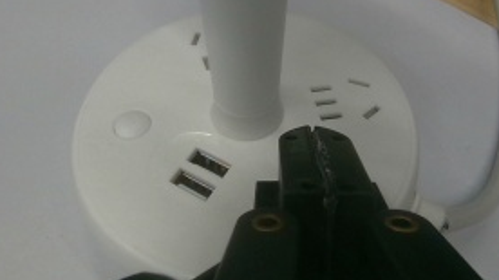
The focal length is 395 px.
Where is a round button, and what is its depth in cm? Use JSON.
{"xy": [132, 123], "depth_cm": 13.1}
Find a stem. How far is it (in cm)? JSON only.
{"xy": [243, 13], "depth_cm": 9.2}
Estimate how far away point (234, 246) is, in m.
0.066
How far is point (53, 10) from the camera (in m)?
0.208
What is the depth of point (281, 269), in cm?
6.1
